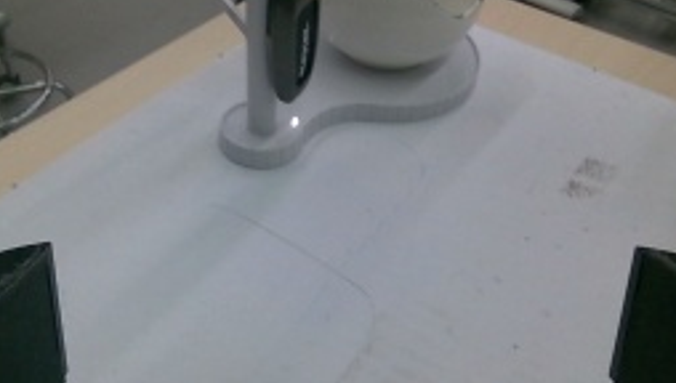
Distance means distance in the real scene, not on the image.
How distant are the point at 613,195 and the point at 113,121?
364 mm

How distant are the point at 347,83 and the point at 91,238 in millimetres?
221

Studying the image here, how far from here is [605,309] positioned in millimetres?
340

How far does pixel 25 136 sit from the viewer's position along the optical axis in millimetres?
414

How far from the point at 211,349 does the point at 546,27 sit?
483 millimetres

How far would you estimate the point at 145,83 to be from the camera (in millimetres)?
474

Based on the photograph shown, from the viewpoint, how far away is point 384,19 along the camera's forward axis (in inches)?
16.13

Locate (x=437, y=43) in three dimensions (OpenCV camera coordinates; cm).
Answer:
(7.0, -10.5, 43.2)

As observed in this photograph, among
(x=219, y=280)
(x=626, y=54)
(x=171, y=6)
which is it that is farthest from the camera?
(x=171, y=6)

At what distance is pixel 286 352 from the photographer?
11.60 inches

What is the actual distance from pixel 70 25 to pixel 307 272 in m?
1.666

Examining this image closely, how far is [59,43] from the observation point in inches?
63.69

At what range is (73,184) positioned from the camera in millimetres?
360

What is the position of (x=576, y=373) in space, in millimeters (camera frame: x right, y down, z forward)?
(124, 96, 308)

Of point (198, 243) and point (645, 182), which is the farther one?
point (645, 182)

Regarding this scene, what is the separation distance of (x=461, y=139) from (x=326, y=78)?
0.367 feet

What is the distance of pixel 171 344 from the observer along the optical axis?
288 mm

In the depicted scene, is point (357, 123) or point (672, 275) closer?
point (672, 275)

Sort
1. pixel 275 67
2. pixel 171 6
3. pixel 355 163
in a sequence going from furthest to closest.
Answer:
pixel 171 6 → pixel 355 163 → pixel 275 67

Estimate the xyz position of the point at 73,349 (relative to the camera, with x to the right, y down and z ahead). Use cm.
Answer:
(-13.6, 8.1, 27.9)

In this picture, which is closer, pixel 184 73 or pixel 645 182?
pixel 645 182

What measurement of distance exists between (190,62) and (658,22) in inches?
75.07

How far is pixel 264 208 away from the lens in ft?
1.198
